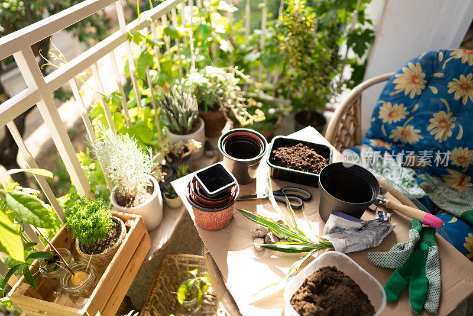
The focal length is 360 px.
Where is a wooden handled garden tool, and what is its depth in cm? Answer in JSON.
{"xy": [407, 210], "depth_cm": 80.0}
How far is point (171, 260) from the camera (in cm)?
114.7
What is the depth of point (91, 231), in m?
0.832
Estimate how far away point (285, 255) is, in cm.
76.7
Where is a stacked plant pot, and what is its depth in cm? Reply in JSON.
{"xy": [212, 204], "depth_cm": 76.7}
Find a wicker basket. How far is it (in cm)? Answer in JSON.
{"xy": [106, 254], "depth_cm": 87.6}
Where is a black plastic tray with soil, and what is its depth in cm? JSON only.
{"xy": [292, 172], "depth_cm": 85.7}
